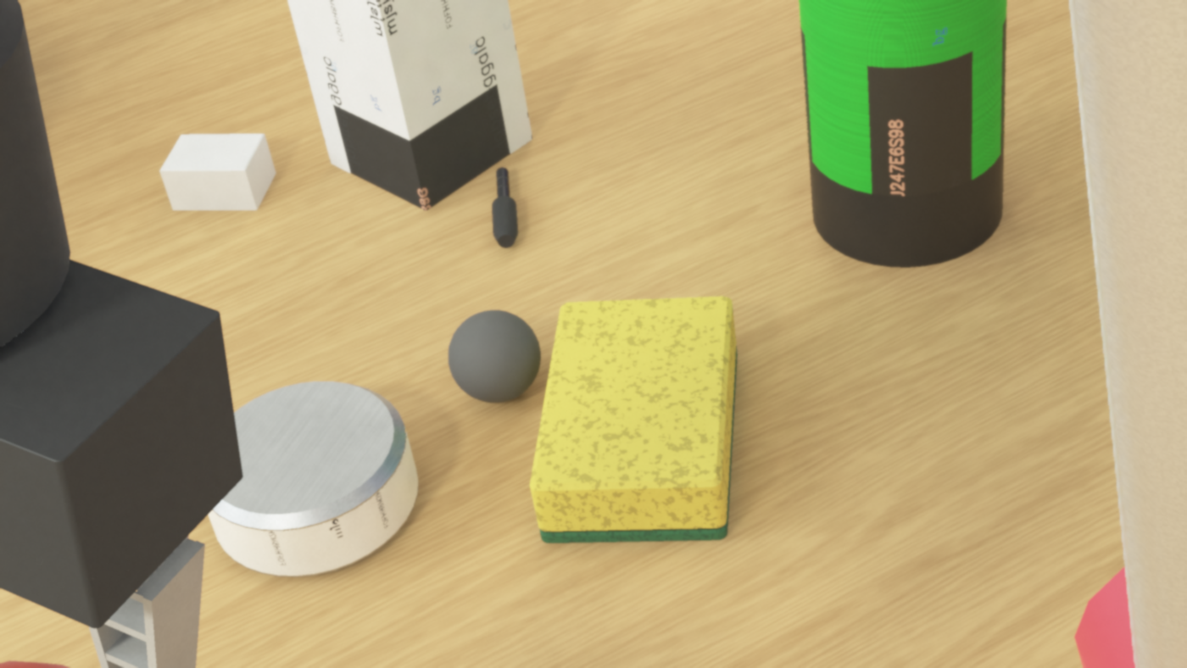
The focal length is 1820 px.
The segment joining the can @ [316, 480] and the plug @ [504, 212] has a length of 20.9 centimetres.
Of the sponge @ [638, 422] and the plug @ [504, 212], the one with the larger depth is the plug.
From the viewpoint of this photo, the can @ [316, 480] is 71.2 centimetres away.
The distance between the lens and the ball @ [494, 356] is 75.9 centimetres.
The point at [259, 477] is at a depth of 71.7 centimetres.
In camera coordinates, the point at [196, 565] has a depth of 34.8 centimetres.
